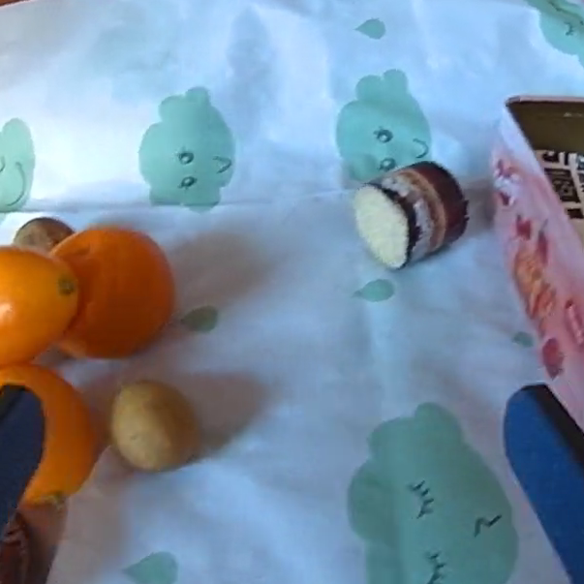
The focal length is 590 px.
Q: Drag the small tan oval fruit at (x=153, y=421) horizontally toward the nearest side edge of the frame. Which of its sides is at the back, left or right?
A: Right
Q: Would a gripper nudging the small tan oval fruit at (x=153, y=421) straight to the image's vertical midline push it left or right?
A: Right
